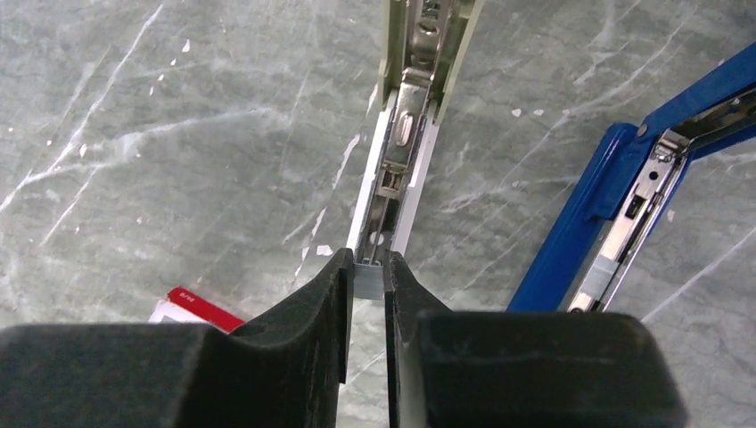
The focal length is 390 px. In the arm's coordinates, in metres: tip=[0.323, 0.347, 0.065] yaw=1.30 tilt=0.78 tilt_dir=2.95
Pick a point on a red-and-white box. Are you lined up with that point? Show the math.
Red-and-white box: pixel (182, 308)
Spot straight below the gripper: (375, 252)
Gap right in the image: about -0.106 m
Gap up in the image: about -0.037 m
Image right, in the arm's axes = (cos(yaw), sin(yaw)) = (cos(1.30), sin(1.30)) = (0.267, 0.964)
Image up, in the arm's axes = (-sin(yaw), cos(yaw)) = (-0.964, 0.267)
Move = gap right * image right + gap up * image up = -0.106 * (0.267, 0.964) + (-0.037) * (-0.964, 0.267) = (0.007, -0.112) m
Target = tip + move = (0.323, 0.347) + (0.007, -0.112) = (0.330, 0.235) m
Distance to move = sqrt(0.007^2 + (-0.112)^2) = 0.112 m
Lined up (within 0.02 m)? 0.112 >= 0.02, so no
